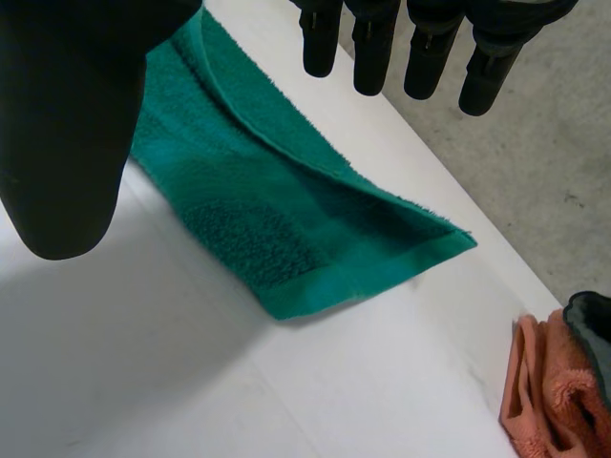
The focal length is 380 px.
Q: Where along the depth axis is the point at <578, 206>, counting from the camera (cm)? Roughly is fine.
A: approximately 55 centimeters
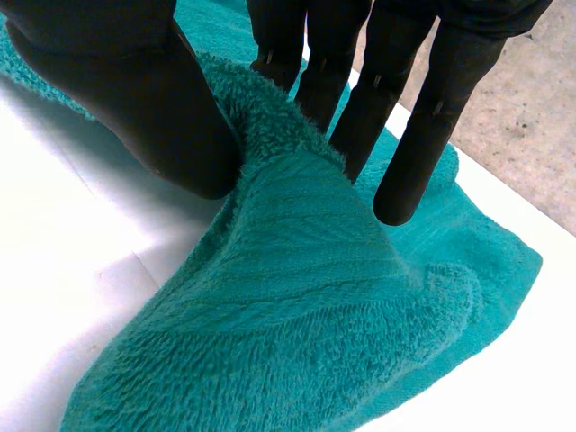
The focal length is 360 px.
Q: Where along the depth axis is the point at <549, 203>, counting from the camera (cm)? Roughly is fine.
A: approximately 51 centimeters
